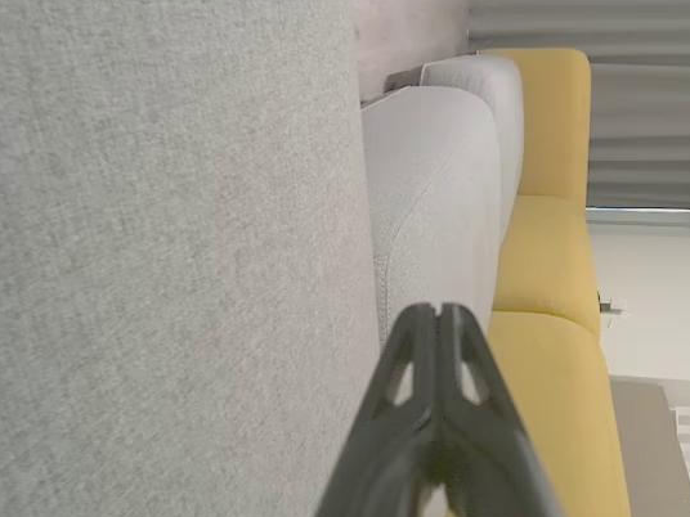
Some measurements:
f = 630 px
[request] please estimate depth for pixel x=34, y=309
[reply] Its depth is about 14.4 centimeters.
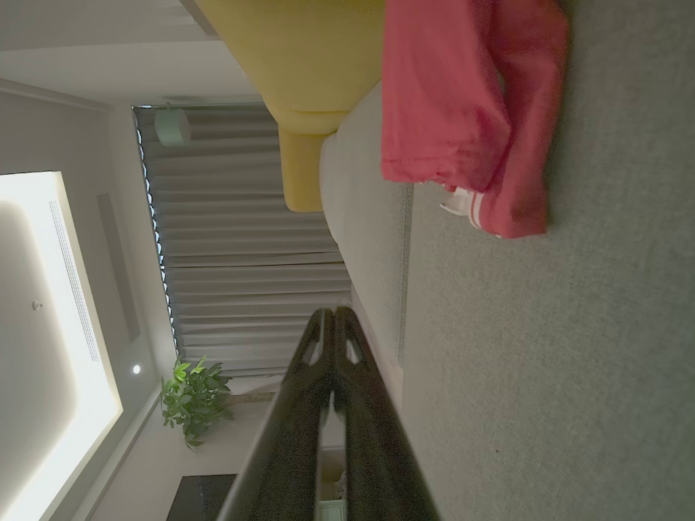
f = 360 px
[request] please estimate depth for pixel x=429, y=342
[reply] Its depth is about 31.6 centimeters.
